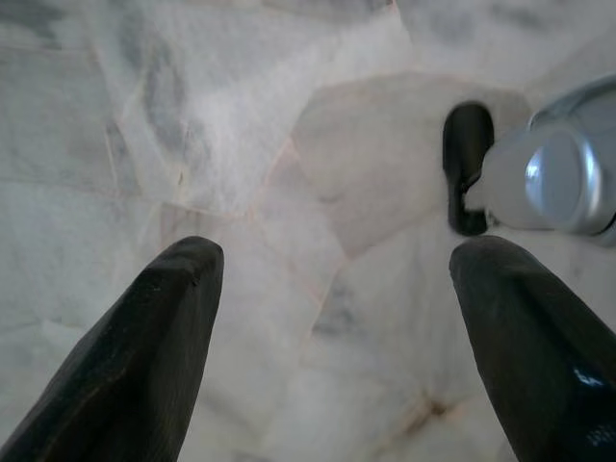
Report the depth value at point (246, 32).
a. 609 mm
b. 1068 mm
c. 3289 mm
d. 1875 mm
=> a
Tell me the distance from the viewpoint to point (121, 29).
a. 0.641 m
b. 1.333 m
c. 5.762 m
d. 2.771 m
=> a
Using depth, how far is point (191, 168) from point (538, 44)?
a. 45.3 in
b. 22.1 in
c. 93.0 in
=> b
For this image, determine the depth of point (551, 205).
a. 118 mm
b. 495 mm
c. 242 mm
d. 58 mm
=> c
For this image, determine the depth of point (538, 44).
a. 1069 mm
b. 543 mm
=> b
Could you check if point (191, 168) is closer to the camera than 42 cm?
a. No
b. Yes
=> a
